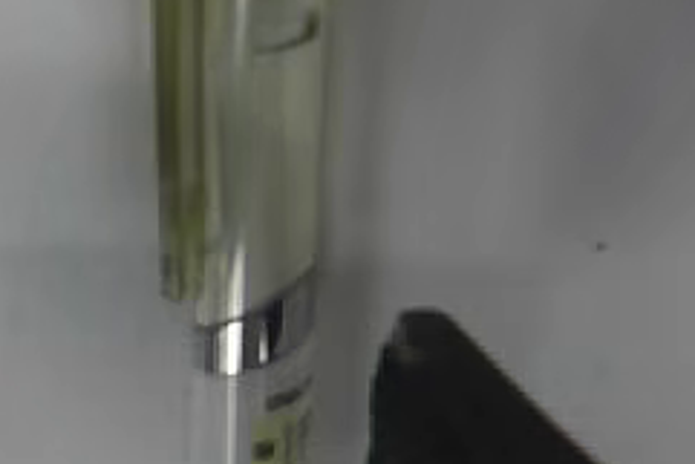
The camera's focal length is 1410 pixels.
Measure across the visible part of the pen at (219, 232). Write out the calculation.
Actual size ≈ 1.4 cm
Endpoints: (164, 229), (319, 238)
Apparent size = √((319 − 164)² + (238 − 229)²) = 155 px
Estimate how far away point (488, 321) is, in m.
0.141
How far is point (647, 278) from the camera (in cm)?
13.7
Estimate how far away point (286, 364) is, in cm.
13.1
